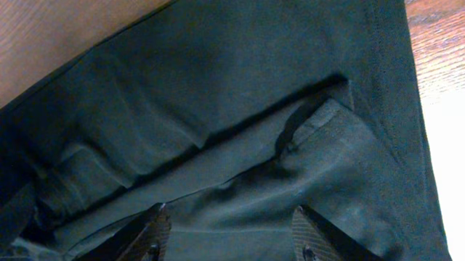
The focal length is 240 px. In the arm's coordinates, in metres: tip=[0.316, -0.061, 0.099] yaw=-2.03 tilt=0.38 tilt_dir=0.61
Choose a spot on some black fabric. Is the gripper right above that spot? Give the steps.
Black fabric: pixel (150, 126)
Spot straight below the gripper: (273, 144)
Error right in the image ≈ -0.123 m
Error up in the image ≈ 0.003 m
Image right, in the arm's axes = (cos(yaw), sin(yaw)) = (cos(-2.03), sin(-2.03)) = (-0.443, -0.896)
Image up, in the arm's axes = (-sin(yaw), cos(yaw)) = (0.896, -0.443)
Move = error right * image right + error up * image up = -0.123 * (-0.443, -0.896) + 0.003 * (0.896, -0.443) = (0.057, 0.109) m
New position = tip + move = (0.316, -0.061) + (0.057, 0.109) = (0.373, 0.048) m
Length of the move = sqrt(0.057^2 + 0.109^2) = 0.123 m
Lined up (within 0.02 m)? 0.123 >= 0.02, so no
